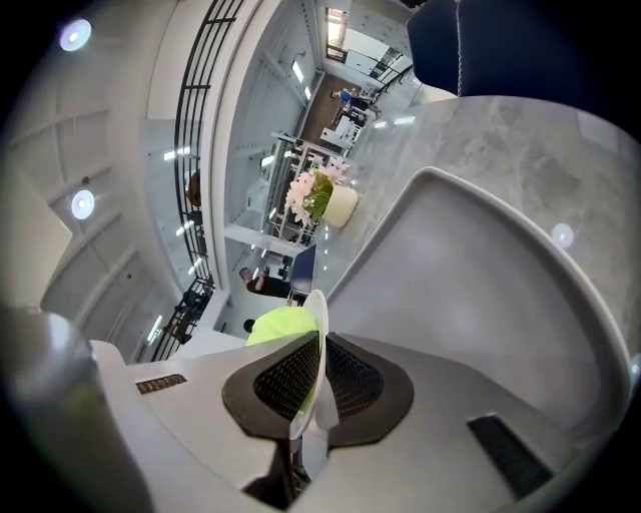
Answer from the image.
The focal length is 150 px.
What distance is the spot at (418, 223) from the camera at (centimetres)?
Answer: I'd estimate 17.9 centimetres.
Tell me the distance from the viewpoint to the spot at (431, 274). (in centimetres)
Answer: Looks like 14.0 centimetres.
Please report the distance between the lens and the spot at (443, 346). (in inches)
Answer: That's 3.9 inches.
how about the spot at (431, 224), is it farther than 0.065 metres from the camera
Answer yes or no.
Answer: yes
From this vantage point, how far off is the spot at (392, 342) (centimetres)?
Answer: Roughly 16.2 centimetres.
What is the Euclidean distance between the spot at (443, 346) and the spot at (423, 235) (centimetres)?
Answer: About 12.5 centimetres.
